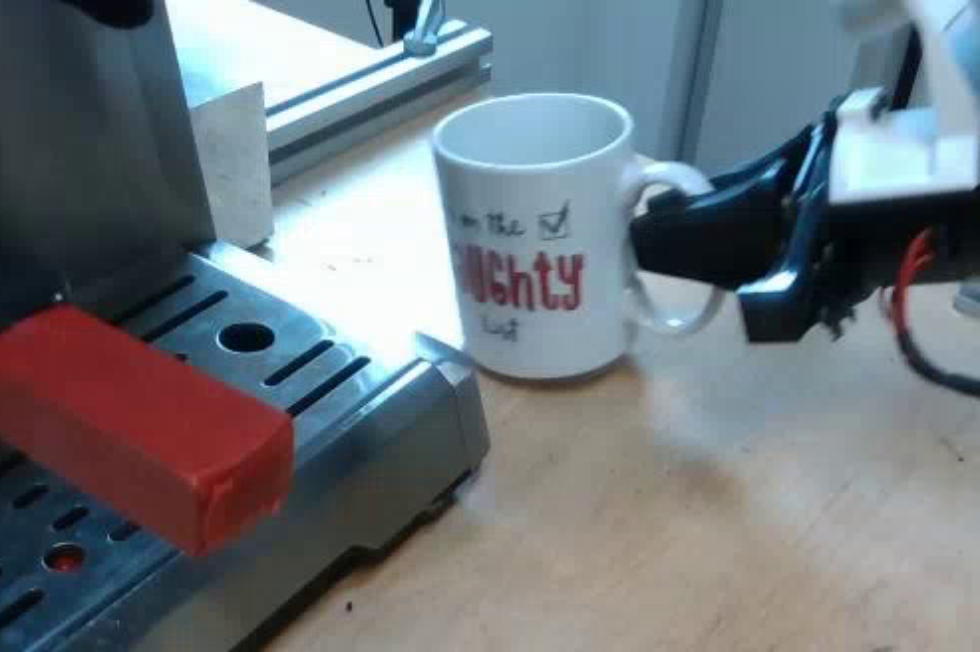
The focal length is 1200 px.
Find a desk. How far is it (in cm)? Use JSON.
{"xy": [766, 581], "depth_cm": 44.9}
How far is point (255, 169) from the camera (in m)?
0.549
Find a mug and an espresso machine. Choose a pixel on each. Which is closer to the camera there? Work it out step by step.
Mug: at (537, 233), depth ≈ 46.6 cm
Espresso machine: at (366, 432), depth ≈ 39.7 cm
Compare the depths: 39.7 < 46.6
Closer: espresso machine
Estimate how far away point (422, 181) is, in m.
0.649
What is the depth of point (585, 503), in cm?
46.9
